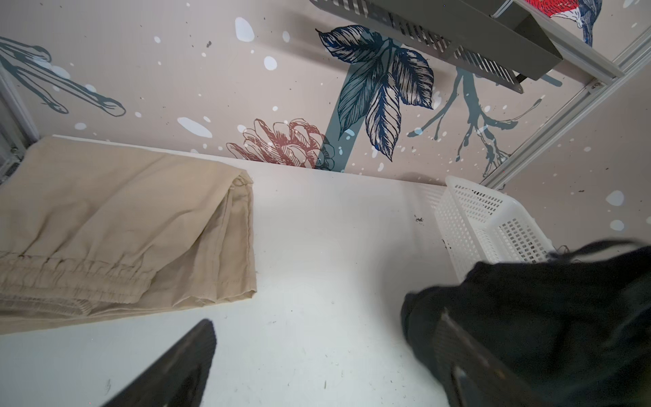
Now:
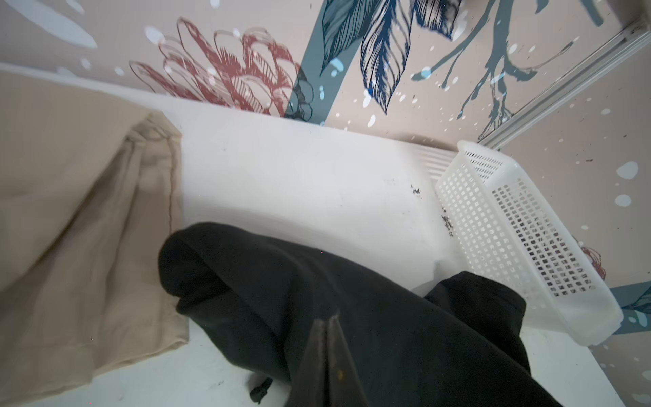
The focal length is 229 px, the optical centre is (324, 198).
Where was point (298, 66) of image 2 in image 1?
[323, 136]
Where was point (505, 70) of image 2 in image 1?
[486, 123]
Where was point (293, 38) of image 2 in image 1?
[319, 121]
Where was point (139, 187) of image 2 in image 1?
[232, 211]
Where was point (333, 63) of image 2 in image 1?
[346, 132]
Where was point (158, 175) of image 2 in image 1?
[241, 205]
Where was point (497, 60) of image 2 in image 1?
[476, 117]
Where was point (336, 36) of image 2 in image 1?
[347, 117]
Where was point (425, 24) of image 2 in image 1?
[409, 102]
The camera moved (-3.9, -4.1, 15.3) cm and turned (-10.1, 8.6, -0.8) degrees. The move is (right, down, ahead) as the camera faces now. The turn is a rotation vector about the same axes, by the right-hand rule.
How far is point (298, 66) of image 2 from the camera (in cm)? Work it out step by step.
In image 1: (323, 136)
Lens distortion: small, but non-square pixels can throw off triangulation
Estimated depth ≈ 36.6 cm
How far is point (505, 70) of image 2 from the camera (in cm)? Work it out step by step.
In image 1: (486, 123)
Lens distortion: small, but non-square pixels can throw off triangulation
Estimated depth ≈ 50.8 cm
